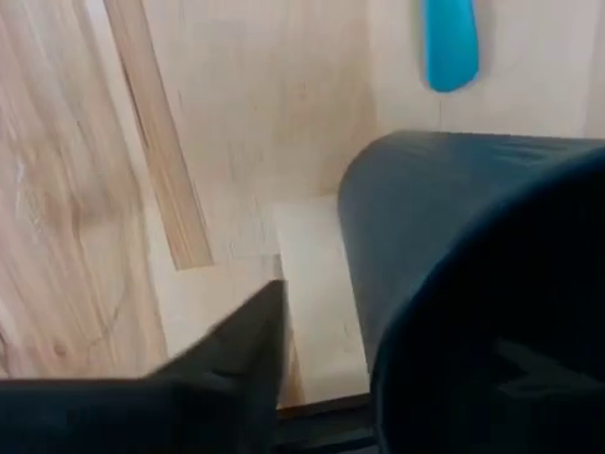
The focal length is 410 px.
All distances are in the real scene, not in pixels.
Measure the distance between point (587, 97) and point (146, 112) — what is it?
172mm

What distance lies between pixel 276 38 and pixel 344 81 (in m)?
0.028

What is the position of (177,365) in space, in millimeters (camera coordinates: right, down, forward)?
(-19, 21, 63)

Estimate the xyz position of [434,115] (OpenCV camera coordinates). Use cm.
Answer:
(5.1, -4.3, 15.7)

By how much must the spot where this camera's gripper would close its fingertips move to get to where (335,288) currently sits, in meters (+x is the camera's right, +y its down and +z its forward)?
(0.002, 0.007, 0.070)

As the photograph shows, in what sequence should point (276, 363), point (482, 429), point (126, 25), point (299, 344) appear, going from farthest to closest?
1. point (299, 344)
2. point (126, 25)
3. point (276, 363)
4. point (482, 429)

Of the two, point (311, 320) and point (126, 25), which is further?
point (311, 320)

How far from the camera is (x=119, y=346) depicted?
0.585 feet

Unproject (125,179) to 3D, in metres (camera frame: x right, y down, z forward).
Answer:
(-0.066, -0.018, 0.154)

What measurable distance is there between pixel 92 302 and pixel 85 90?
84 mm

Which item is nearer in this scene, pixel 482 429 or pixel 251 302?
pixel 482 429

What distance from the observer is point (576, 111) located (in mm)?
163

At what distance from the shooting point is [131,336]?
177mm

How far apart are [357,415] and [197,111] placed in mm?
158

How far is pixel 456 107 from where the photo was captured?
15.7 centimetres

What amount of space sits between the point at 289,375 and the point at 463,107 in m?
0.140

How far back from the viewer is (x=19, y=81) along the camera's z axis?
0.139m

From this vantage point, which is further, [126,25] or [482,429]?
[126,25]

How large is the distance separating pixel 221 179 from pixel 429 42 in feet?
0.298

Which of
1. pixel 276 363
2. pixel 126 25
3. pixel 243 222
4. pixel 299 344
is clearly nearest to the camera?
pixel 276 363

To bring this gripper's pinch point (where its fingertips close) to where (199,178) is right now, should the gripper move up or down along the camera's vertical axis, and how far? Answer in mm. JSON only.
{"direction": "up", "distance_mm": 38}

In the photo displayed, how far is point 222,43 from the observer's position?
14.1 cm

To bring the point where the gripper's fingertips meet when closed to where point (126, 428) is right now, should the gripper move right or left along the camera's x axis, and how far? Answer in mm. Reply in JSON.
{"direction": "left", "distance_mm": 28}

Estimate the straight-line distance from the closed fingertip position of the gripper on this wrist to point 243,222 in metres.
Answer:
0.070

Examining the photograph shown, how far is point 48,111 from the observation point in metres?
0.143

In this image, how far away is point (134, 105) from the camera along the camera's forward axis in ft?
0.477

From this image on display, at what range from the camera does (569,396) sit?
45mm
